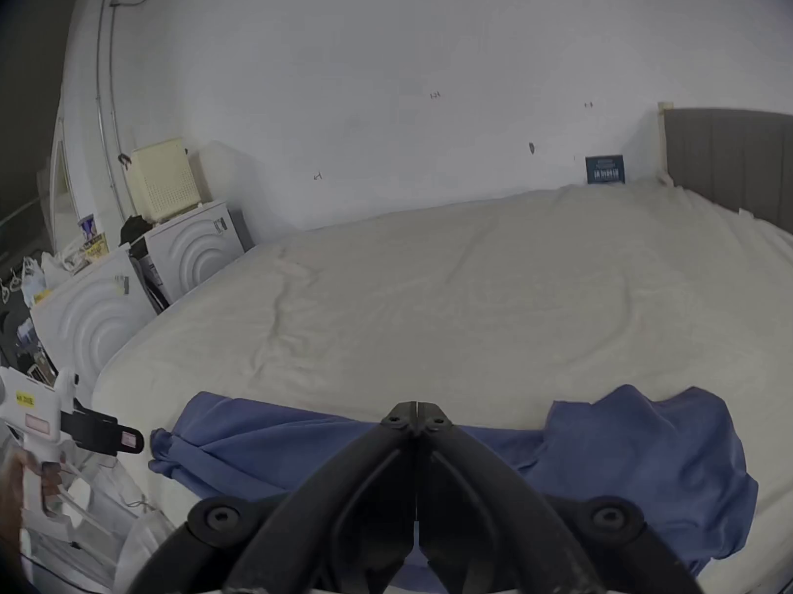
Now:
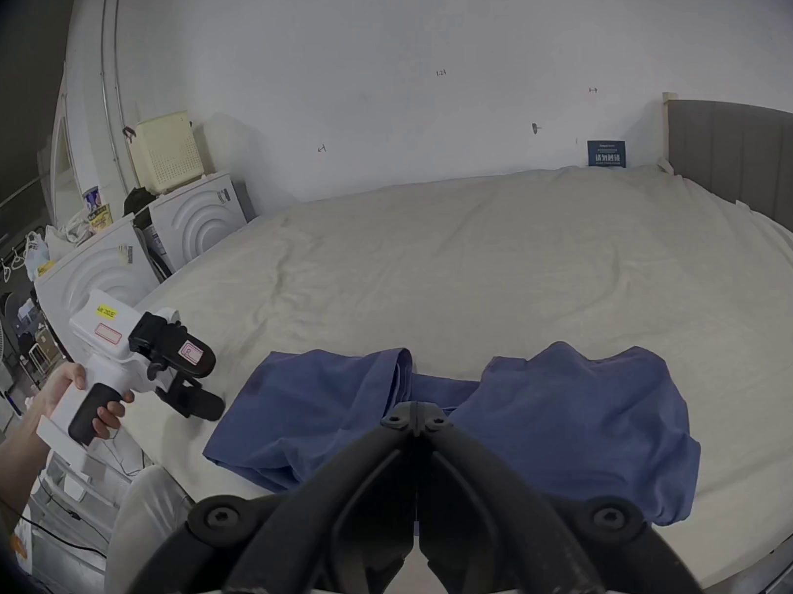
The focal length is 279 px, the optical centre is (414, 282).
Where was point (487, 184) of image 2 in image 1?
[487, 208]
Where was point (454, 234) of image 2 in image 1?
[457, 267]
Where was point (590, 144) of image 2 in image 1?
[588, 160]
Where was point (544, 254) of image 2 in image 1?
[553, 287]
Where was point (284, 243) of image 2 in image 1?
[281, 277]
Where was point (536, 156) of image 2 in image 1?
[535, 177]
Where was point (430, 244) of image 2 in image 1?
[432, 279]
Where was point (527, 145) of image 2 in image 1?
[524, 166]
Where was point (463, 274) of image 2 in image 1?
[469, 314]
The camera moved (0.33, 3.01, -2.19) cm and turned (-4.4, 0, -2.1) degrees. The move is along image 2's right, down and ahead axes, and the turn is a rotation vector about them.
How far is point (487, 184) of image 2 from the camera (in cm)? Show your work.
In image 1: (487, 208)
Lens distortion: small
Corrected for the turn = (487, 208) rotated by (4.4, 0, 2.1) degrees = (492, 187)
Disparity in x = 492 - 487 = 5 px, too small to triangulate
Estimated depth ~ 88.4 cm
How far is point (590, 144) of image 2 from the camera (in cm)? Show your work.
In image 1: (588, 160)
Lens distortion: too large to triangulate
Estimated depth ~ 90.0 cm
